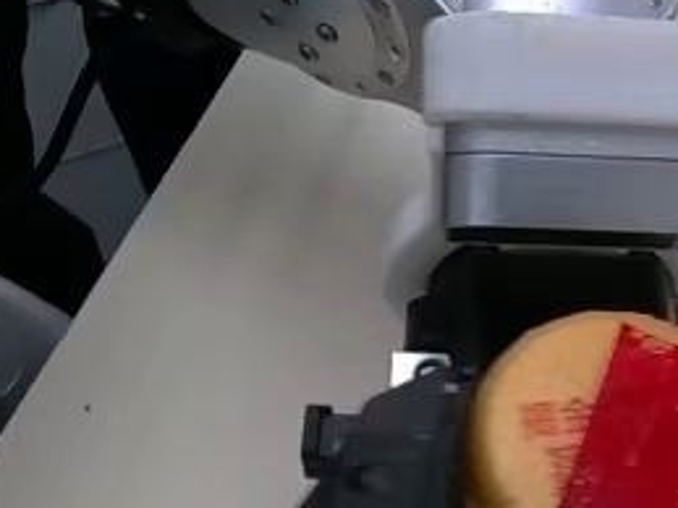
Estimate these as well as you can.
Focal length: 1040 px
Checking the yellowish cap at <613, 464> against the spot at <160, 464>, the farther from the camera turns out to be the spot at <160, 464>.
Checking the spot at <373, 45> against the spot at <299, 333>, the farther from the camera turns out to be the spot at <299, 333>.
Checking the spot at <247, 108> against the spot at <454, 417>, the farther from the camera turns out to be the spot at <247, 108>.
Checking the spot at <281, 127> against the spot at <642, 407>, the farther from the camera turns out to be the spot at <281, 127>.
